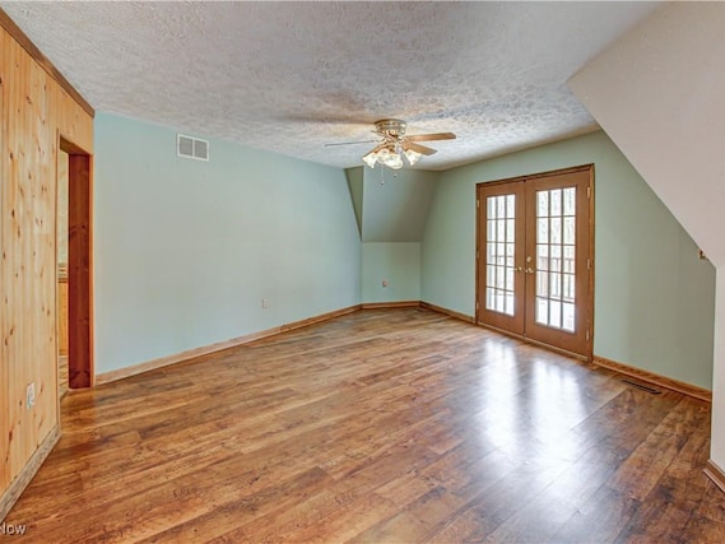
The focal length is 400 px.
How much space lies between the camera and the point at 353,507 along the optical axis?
194cm

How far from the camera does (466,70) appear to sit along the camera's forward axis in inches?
102

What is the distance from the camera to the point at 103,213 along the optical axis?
3.49 m

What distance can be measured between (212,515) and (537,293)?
13.9 ft

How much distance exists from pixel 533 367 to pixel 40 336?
13.3 ft

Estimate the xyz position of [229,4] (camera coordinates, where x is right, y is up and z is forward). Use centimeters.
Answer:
(-62, 125, 187)

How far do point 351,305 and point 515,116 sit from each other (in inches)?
162

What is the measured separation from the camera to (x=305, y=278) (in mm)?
5790

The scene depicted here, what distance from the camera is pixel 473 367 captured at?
4049mm

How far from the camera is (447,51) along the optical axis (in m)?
2.33

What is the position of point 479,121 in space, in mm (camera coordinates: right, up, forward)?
(1084, 1389, 3709)

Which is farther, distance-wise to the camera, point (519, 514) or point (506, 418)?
point (506, 418)

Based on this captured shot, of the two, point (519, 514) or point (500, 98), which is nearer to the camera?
point (519, 514)

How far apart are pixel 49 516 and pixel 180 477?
0.56 meters

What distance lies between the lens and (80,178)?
3313 millimetres

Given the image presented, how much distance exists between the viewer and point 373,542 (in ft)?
5.64

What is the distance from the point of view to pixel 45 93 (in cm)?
244

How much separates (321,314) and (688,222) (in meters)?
4.70

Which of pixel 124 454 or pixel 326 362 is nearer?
pixel 124 454

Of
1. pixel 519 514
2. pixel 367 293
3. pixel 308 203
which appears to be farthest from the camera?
pixel 367 293

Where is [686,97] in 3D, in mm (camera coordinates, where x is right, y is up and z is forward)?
(1586, 855, 1965)

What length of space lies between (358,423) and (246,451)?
778 mm

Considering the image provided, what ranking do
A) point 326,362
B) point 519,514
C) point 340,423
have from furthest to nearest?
point 326,362, point 340,423, point 519,514
